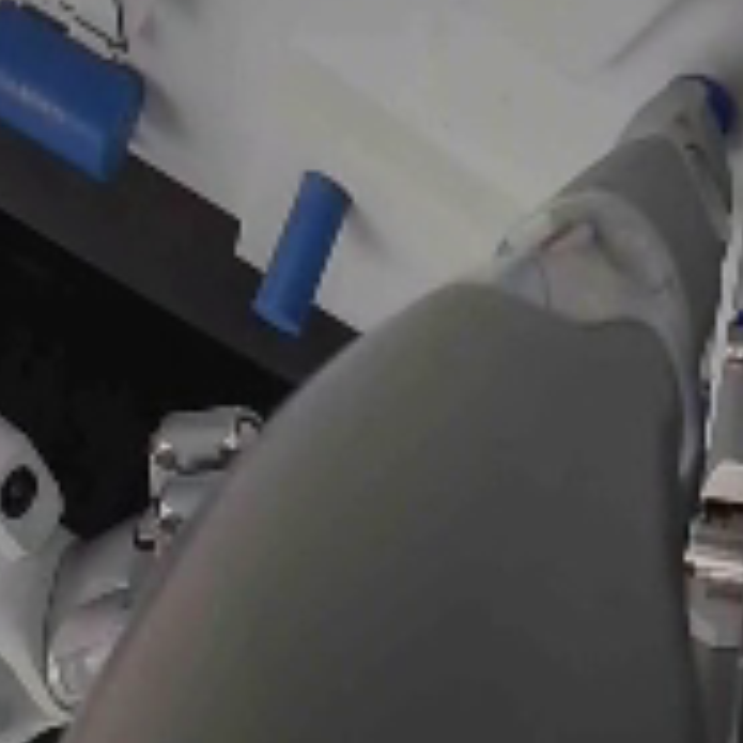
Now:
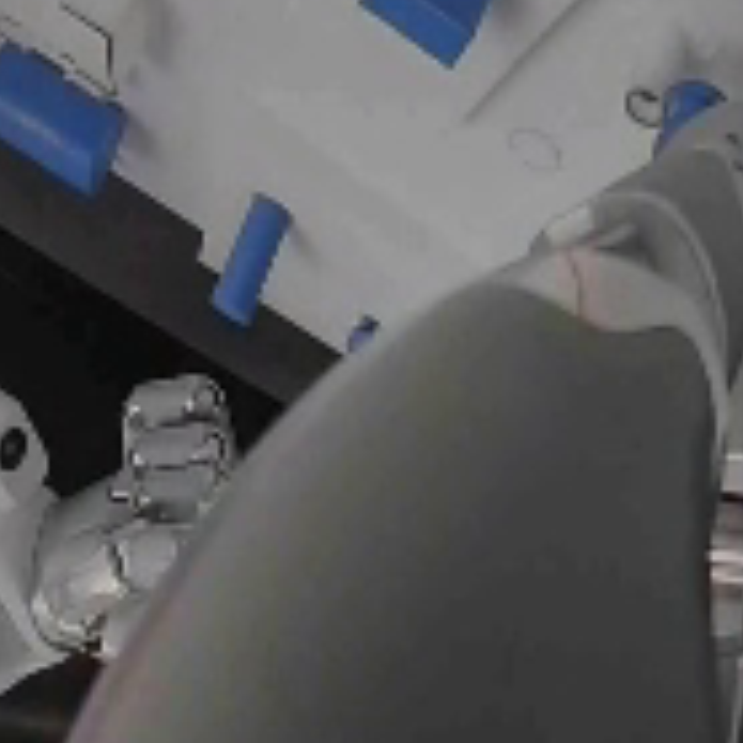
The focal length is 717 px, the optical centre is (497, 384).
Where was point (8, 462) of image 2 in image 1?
[13, 507]
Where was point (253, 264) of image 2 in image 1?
[305, 259]
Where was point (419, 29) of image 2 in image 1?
out of view
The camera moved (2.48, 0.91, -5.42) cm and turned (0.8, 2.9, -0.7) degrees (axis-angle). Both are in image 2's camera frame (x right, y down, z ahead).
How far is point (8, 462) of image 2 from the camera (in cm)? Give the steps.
In image 1: (13, 507)
Lens distortion: too large to triangulate
Estimated depth ~ 29.2 cm
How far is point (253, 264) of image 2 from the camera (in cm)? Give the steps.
In image 1: (305, 259)
Lens distortion: too large to triangulate
Estimated depth ~ 25.0 cm
